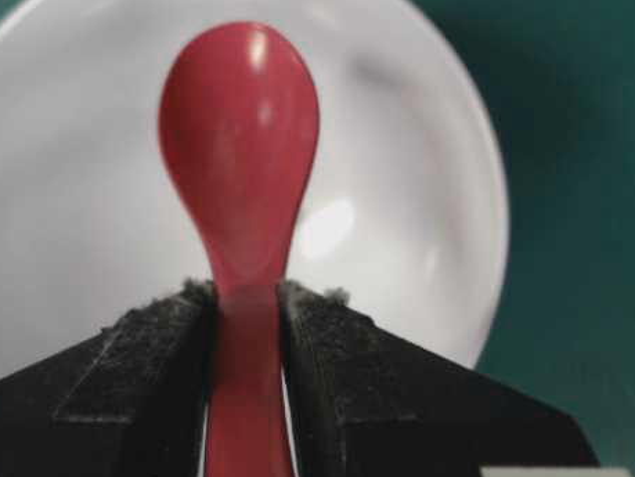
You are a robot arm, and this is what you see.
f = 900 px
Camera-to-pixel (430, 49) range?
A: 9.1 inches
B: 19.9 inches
A: 9.1 inches
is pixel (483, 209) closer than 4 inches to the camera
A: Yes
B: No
B: No
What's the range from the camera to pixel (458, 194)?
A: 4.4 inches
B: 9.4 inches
B: 9.4 inches
